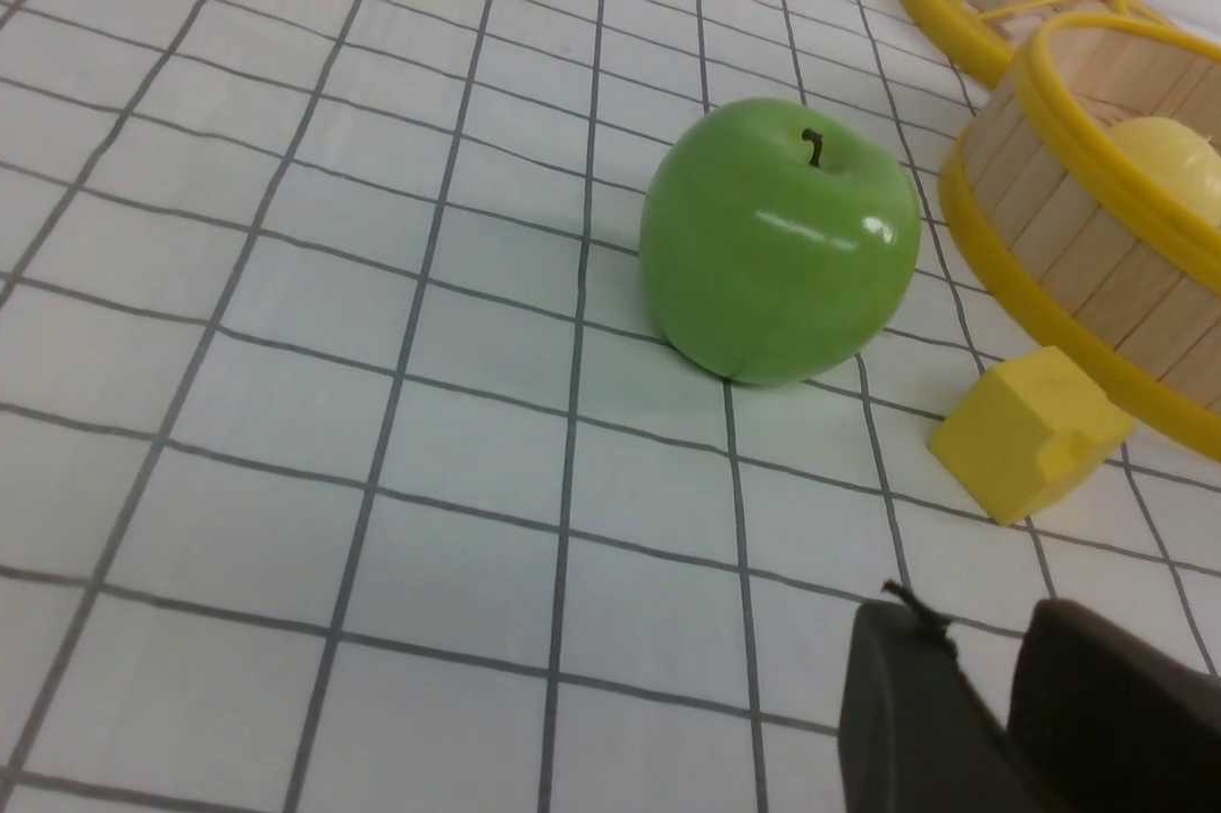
The green apple lies at roughly 26.4 centimetres from the camera.
The span of the green apple from edge to edge is 7.7 centimetres.
